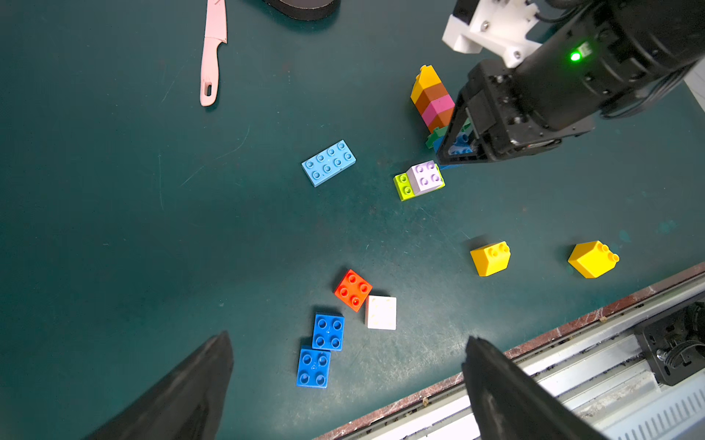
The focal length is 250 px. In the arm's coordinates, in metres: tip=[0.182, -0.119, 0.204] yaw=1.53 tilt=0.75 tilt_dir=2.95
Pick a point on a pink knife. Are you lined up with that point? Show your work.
Pink knife: pixel (213, 57)
Going straight down, the gripper lands at: (325, 309)
Error right in the image ≈ -0.156 m
Error up in the image ≈ 0.302 m
Image right, in the arm's axes = (cos(yaw), sin(yaw)) = (cos(1.53), sin(1.53)) = (0.041, 0.999)
Image up, in the arm's axes = (-sin(yaw), cos(yaw)) = (-0.999, 0.041)
Move = error right × image right + error up × image up = -0.156 × (0.041, 0.999) + 0.302 × (-0.999, 0.041) = (-0.308, -0.143) m
Target = tip + move = (0.182, -0.119) + (-0.308, -0.143) = (-0.126, -0.262) m
Length of the move = √((-0.308)² + (-0.143)²) = 0.340 m
Lined up (within 0.02 m)? 0.340 ≥ 0.02, so no
